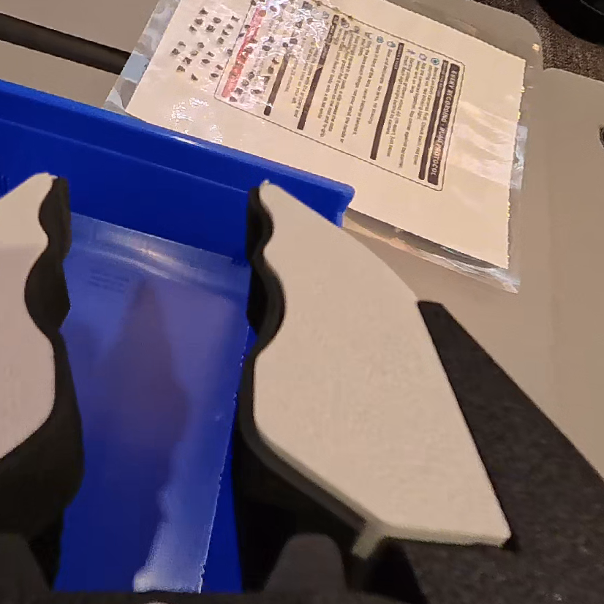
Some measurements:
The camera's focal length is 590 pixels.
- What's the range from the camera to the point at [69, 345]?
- 32.3 centimetres
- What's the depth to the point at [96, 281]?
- 33.9 centimetres
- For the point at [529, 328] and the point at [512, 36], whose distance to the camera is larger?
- the point at [512, 36]
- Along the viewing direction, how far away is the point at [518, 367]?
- 44.3 centimetres
